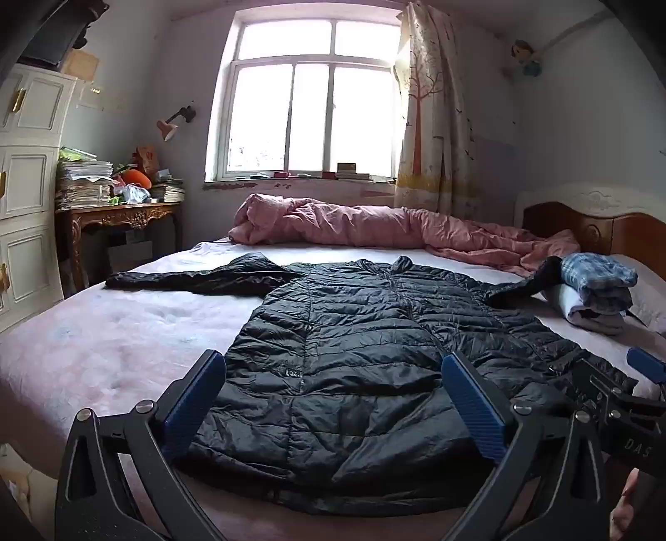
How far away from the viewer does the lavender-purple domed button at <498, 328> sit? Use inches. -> I can't find the lavender-purple domed button in this picture.
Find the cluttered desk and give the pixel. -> <120, 212>
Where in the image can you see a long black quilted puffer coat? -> <353, 346>
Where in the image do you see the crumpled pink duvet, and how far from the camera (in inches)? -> <374, 228>, 47.9 inches
